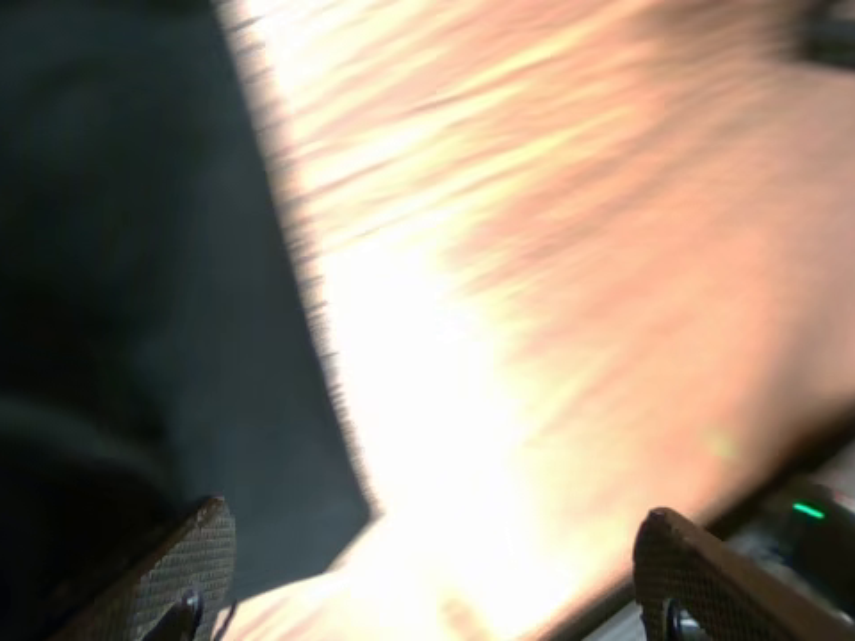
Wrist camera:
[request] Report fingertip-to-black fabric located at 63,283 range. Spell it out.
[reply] Fifteen centimetres
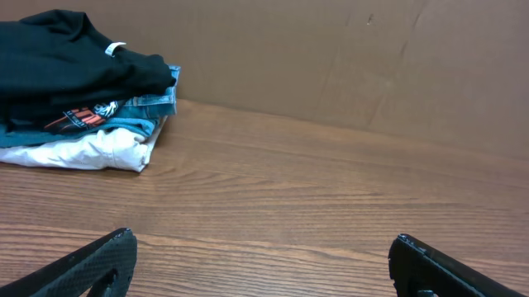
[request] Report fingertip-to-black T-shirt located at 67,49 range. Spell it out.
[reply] Forty-four centimetres
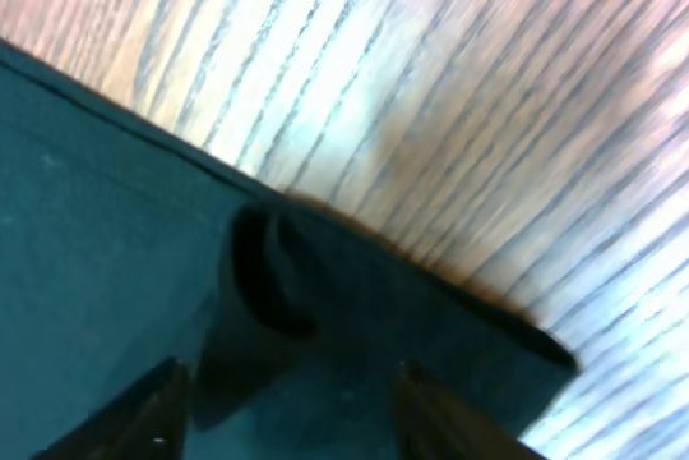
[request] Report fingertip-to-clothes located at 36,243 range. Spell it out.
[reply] Twelve centimetres
